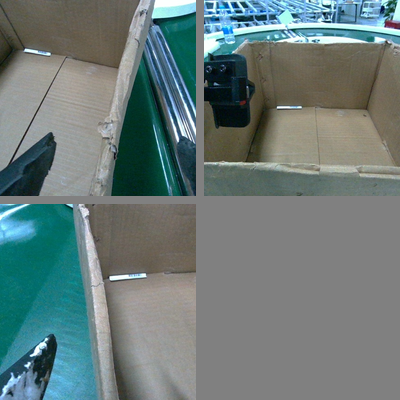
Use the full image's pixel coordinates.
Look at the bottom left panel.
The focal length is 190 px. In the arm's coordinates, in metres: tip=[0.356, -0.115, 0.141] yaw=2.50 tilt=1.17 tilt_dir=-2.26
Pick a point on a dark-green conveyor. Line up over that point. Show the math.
Dark-green conveyor: at (21, 298)
Spot straight below the gripper: (112, 398)
Error right in the picture ≈ -0.160 m
Error up in the picture ≈ 0.156 m
Picture right, in the arm's axes = (cos(yaw), sin(yaw)) = (cos(2.50), sin(2.50)) = (-0.801, 0.598)
Picture up, in the arm's axes = (-sin(yaw), cos(yaw)) = (-0.598, -0.801)
Move = error right * picture right + error up * picture up = -0.160 * (-0.801, 0.598) + 0.156 * (-0.598, -0.801) = (0.035, -0.221) m
Goal = tip + move = (0.356, -0.115) + (0.035, -0.221) = (0.391, -0.336) m
Distance to move = sqrt(0.035^2 + (-0.221)^2) = 0.224 m
Lined up before the move (within 0.02 m)? 0.224 >= 0.02, so no
